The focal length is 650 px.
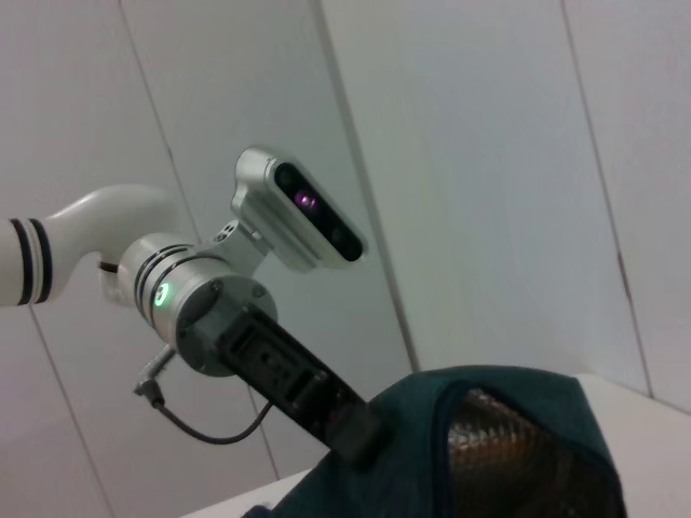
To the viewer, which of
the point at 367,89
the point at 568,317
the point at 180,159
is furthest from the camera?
the point at 180,159

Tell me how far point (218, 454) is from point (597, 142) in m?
1.162

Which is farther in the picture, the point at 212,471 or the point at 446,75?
the point at 212,471

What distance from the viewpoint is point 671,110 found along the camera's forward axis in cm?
47.9

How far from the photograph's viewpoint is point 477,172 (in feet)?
2.640

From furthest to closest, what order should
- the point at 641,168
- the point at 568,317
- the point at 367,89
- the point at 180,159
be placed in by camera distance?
the point at 180,159, the point at 367,89, the point at 568,317, the point at 641,168

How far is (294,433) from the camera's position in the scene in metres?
1.463

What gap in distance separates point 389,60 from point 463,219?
0.282 meters

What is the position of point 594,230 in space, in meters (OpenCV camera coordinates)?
(0.226, -0.030, 0.614)

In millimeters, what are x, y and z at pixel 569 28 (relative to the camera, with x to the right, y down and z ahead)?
(184, -198, 559)

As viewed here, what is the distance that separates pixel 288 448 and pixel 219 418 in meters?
0.168

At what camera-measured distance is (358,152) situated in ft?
4.461

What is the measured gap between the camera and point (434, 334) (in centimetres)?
120.7

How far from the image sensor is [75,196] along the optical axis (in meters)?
1.374

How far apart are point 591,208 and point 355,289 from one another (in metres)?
0.880

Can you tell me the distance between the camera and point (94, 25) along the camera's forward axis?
52.40 inches

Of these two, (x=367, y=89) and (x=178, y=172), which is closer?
(x=367, y=89)

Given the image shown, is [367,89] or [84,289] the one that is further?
[84,289]

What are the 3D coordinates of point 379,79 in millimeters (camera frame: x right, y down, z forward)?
(44, -297, 1064)

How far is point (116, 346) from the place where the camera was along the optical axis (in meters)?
1.408

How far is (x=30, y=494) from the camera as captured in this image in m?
1.438

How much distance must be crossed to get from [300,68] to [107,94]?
39.9 cm

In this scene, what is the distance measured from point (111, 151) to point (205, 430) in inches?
24.96
